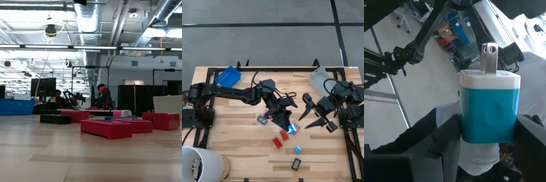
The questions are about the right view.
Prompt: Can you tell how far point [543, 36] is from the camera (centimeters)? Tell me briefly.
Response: Depth: 336 cm.

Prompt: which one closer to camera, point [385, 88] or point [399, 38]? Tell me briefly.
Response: Point [385, 88] is in front.

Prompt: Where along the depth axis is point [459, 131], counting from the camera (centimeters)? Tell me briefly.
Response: Close to 9 cm.

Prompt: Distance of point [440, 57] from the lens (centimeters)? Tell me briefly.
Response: Estimated at 532 cm.

